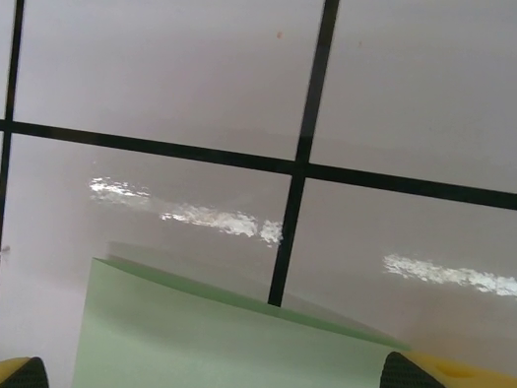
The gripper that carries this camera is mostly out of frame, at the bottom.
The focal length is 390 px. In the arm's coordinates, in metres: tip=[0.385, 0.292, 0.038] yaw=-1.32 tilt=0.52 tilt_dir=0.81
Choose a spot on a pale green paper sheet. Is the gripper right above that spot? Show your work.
Pale green paper sheet: at (189, 380)
Going straight down, the gripper lands at: (237, 344)
Error right in the image ≈ -0.016 m
Error up in the image ≈ -0.013 m
Image right, in the arm's axes = (cos(yaw), sin(yaw)) = (cos(-1.32), sin(-1.32)) = (0.248, -0.969)
Image up, in the arm's axes = (-sin(yaw), cos(yaw)) = (0.969, 0.248)
Move = error right × image right + error up × image up = -0.016 × (0.248, -0.969) + (-0.013) × (0.969, 0.248) = (-0.017, 0.012) m
New position = tip + move = (0.385, 0.292) + (-0.017, 0.012) = (0.368, 0.304) m
Distance to move = √((-0.017)² + 0.012²) = 0.021 m
Lined up (within 0.02 m)? 0.021 ≥ 0.02, so no
